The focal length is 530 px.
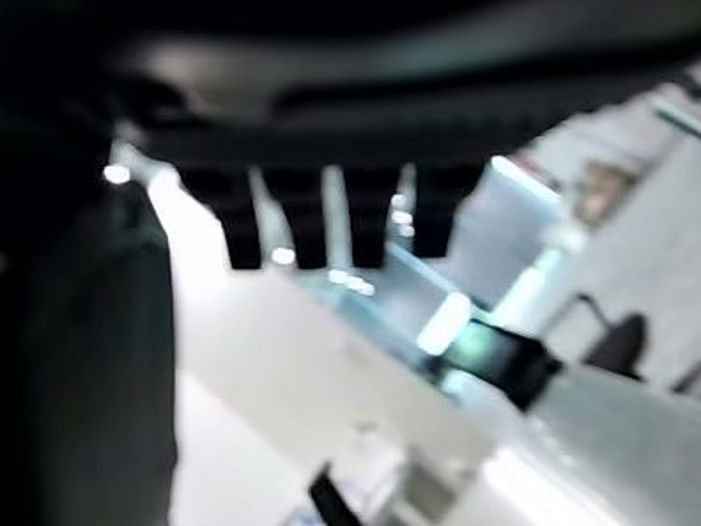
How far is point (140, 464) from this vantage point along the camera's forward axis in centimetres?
7.7

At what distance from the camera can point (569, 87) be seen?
67mm

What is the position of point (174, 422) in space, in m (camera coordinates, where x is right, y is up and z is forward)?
(-0.033, -0.030, 0.099)

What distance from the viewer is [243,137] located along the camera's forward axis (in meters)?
0.07

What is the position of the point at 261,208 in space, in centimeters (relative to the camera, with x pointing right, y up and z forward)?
(-1.8, 1.1, 10.6)

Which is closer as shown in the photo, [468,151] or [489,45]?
[489,45]

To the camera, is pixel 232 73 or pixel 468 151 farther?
pixel 468 151

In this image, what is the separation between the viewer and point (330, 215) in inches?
4.57

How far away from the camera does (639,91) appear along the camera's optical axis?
6.6 cm

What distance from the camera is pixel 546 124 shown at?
0.247 feet

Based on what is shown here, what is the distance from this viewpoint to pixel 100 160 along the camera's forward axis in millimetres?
67

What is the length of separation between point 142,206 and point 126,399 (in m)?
0.03

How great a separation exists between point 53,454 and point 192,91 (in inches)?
1.74

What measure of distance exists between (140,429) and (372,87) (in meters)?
0.06

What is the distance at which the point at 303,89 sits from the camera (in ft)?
0.20

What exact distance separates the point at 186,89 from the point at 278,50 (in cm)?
1.2

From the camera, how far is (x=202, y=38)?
5.3 centimetres

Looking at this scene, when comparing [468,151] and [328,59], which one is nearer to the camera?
[328,59]

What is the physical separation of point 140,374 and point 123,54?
0.04m

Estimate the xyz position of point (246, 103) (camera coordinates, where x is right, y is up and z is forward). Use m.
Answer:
(-0.012, 0.018, 0.062)
